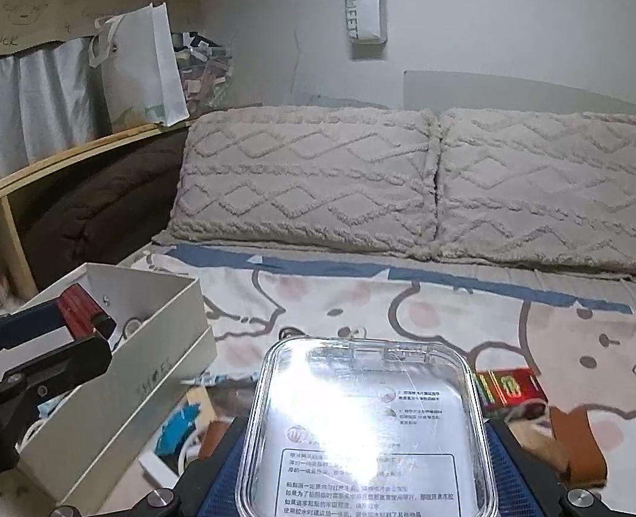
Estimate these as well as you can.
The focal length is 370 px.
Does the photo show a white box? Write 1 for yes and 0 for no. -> 1
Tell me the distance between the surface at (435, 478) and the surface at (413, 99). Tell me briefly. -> Best guess: 1.238m.
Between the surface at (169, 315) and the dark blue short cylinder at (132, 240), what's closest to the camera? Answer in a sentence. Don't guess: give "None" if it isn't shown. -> None
